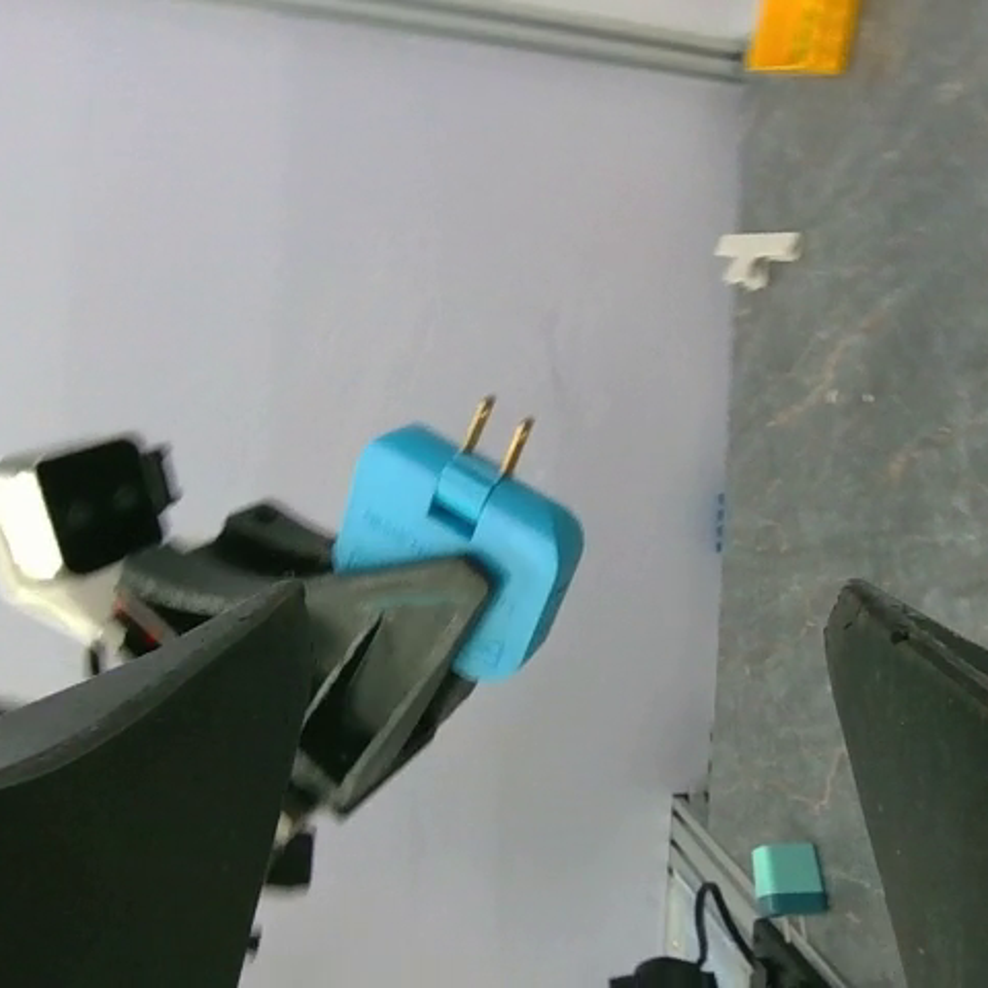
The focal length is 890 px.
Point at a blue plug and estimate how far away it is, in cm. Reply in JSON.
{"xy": [439, 503], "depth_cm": 23.9}
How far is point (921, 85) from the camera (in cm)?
53.1
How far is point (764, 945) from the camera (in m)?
0.661
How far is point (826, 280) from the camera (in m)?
0.636
